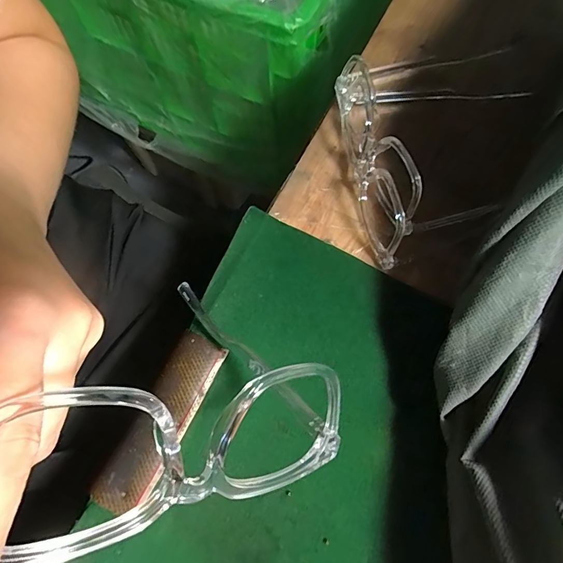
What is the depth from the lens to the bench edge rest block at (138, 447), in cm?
26.4
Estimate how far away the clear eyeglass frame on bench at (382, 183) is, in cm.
31.0
